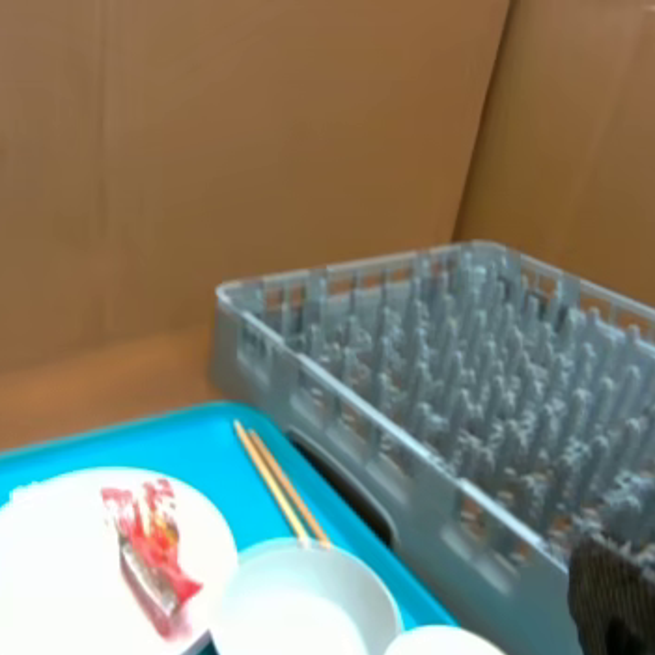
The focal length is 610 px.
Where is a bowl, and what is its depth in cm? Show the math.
Pixel: (308, 616)
Endpoints: (221, 606), (396, 606)
Size in the image = 396 - 221 = 175 px
True size ≈ 11.6 cm
Depth = focal length · true size / size in the image = 610 · 11.6 / 175 = 40.4 cm
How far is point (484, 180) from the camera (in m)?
1.04
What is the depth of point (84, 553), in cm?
42.9
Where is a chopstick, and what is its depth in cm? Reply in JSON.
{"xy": [271, 473], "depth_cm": 55.4}
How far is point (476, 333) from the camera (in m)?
0.81
